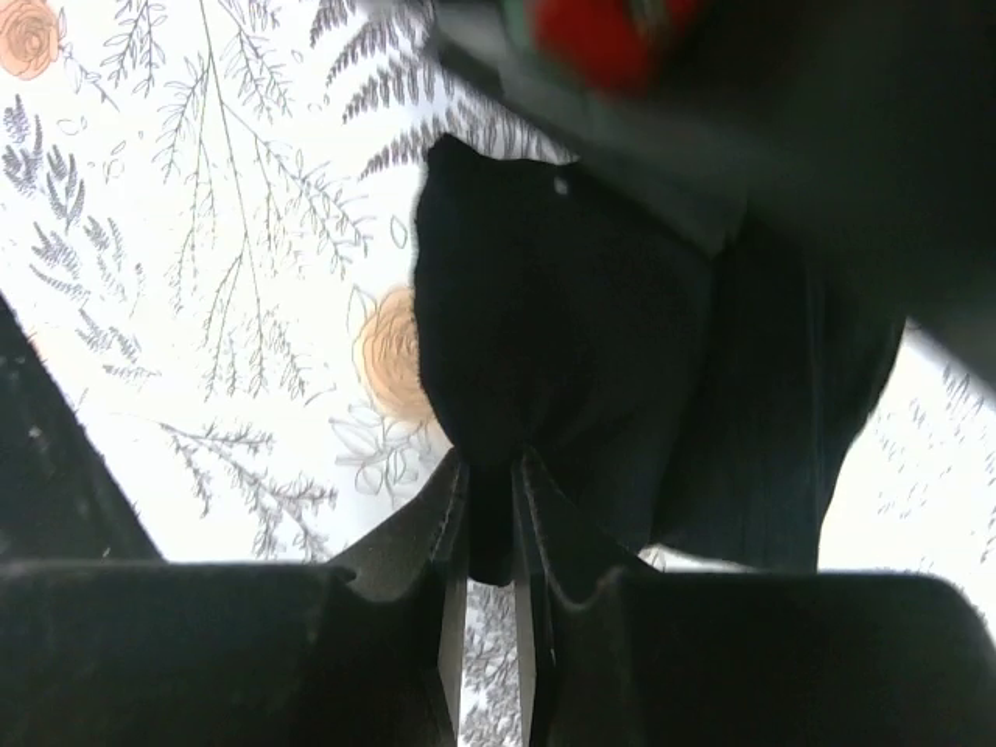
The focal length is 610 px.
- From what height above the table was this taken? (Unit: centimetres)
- The camera is at 17 cm.
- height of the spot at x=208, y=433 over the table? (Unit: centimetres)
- It's 0 cm up.
